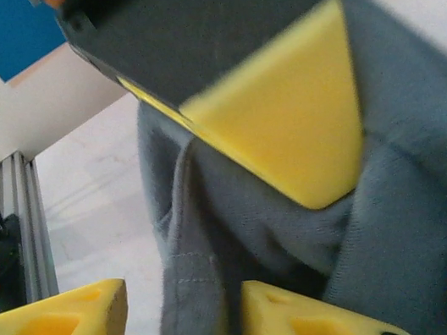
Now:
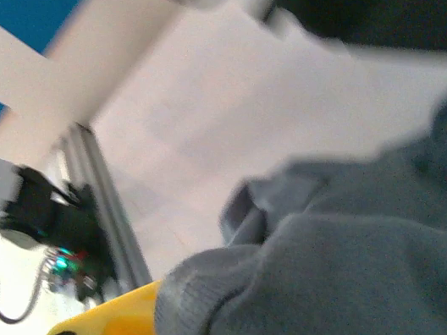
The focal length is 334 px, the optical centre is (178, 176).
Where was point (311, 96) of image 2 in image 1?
hidden
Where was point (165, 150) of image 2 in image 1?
[103, 200]
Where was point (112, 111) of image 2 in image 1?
[59, 150]
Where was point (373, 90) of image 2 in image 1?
hidden
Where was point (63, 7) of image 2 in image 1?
[36, 46]
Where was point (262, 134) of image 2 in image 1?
hidden
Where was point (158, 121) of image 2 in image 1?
[103, 171]
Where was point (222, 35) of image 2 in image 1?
hidden
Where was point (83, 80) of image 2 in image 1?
[37, 115]
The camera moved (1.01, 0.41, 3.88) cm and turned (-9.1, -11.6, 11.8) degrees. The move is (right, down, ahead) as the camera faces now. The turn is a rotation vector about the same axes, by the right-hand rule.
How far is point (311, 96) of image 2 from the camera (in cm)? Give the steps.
Same point in image 1: hidden, so can't triangulate
Depth by eye ≈ 33.0 cm
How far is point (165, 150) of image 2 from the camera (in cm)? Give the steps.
Same point in image 1: (103, 200)
Lens distortion: small
Without the rotation = (103, 200) rotated by (9.1, 11.6, -11.8) degrees = (172, 155)
Parallax in x = 172 − 165 = 7 px, too small to triangulate
Depth by eye ≈ 45.7 cm
